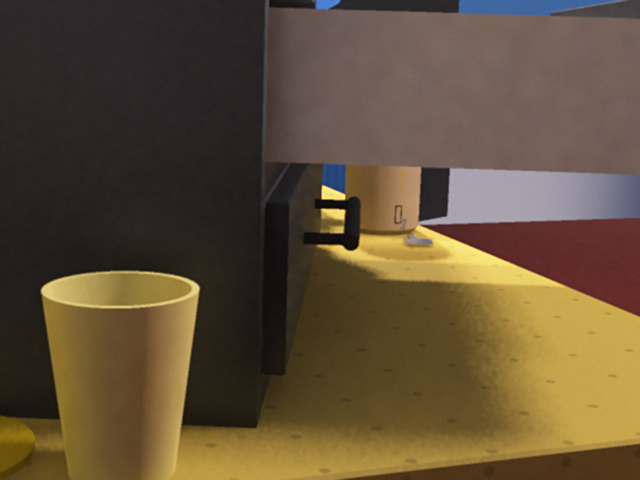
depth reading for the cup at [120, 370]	41.4 centimetres
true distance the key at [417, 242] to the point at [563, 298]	21.4 centimetres
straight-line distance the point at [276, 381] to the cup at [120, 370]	17.3 centimetres
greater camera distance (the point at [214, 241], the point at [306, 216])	the point at [306, 216]
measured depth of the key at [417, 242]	97.6 centimetres
